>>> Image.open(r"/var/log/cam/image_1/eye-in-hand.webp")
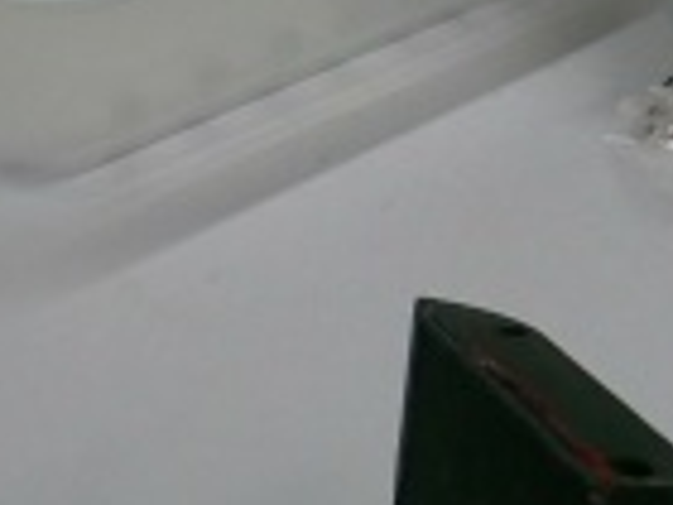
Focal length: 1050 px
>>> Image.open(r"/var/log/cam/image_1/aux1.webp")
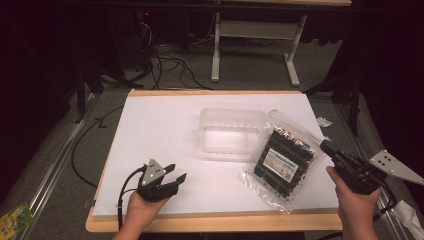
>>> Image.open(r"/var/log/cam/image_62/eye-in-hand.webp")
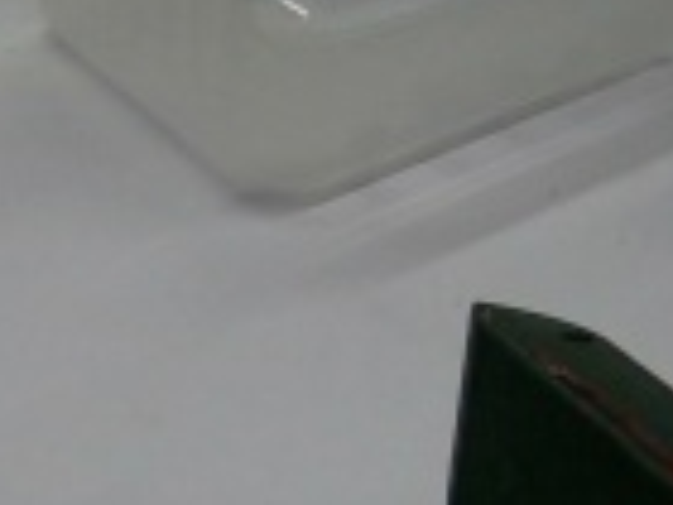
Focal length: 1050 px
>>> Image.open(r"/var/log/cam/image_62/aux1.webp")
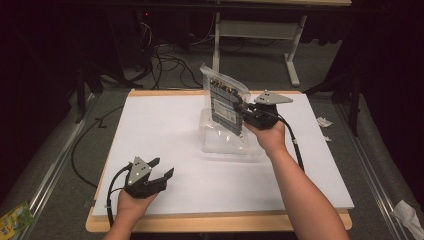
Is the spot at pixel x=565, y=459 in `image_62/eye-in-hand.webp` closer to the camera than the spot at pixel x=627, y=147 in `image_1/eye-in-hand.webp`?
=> yes
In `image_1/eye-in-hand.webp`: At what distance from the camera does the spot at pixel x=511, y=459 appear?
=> about 86 millimeters
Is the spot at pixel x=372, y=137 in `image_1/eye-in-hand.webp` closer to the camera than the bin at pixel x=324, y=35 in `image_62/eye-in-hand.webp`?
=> no
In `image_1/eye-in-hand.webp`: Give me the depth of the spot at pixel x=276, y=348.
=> about 227 millimeters
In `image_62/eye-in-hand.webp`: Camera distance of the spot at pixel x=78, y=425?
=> about 212 millimeters
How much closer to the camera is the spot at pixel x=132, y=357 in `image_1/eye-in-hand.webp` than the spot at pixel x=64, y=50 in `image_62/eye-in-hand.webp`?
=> 108 millimeters
